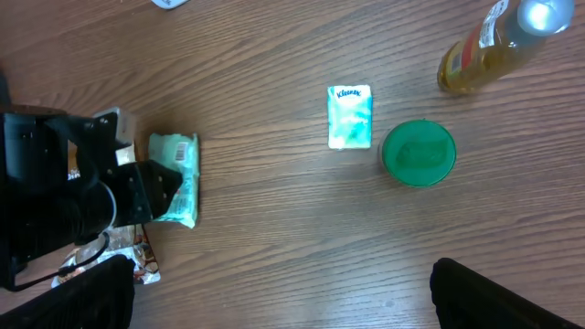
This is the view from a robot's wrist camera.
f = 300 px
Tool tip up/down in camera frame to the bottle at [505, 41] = up
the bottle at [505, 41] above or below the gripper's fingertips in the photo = above
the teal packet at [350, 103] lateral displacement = right by 6.9cm
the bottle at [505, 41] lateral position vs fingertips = right by 15.6cm
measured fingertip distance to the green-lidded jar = 23.0cm
